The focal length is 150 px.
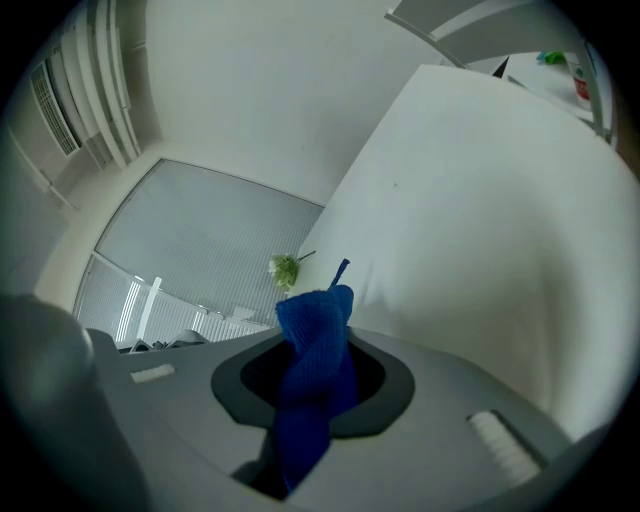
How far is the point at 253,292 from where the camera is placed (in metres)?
0.933

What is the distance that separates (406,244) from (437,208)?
40mm

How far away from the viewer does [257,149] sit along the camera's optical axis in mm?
1069

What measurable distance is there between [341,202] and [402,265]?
262mm

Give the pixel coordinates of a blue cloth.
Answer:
(315, 375)

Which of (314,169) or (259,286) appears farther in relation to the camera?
(314,169)

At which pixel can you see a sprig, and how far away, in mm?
(287, 267), 611 mm

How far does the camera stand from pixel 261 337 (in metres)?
0.078

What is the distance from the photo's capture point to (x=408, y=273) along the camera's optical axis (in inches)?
4.36

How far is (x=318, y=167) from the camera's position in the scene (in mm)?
1157

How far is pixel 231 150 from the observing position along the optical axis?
107.9 cm

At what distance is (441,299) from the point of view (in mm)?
77

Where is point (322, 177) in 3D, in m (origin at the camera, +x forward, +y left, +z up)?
(1.224, -0.034, 0.652)

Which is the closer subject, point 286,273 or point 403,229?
point 403,229

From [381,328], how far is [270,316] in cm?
94.3

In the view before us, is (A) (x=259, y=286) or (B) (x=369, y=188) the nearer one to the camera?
(B) (x=369, y=188)

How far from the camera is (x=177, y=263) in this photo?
0.823 metres

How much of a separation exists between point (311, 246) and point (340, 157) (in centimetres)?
92.7

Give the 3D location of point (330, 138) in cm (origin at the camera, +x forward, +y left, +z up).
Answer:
(95.9, -8.8, 84.5)
